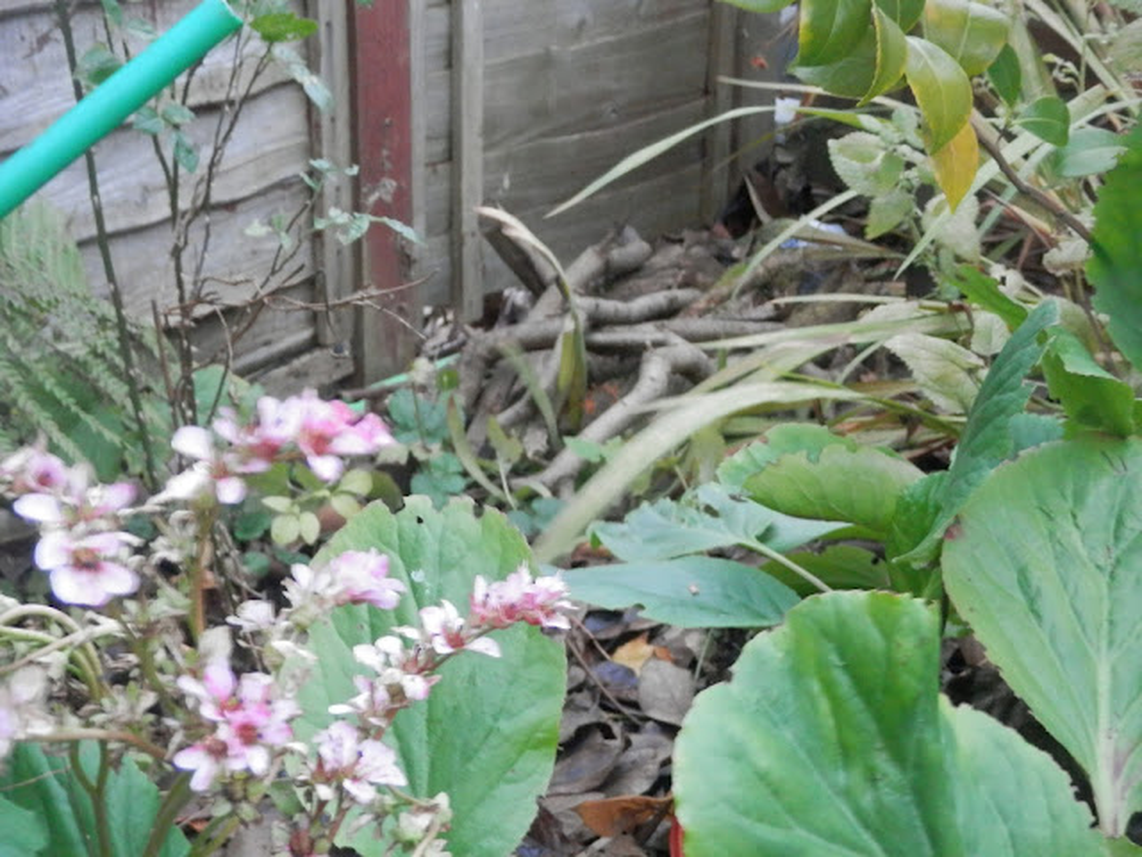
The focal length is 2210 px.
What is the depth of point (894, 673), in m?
1.161
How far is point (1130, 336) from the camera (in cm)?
143.7
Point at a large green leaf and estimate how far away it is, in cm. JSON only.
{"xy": [984, 431], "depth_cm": 128.3}
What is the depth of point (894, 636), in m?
1.166
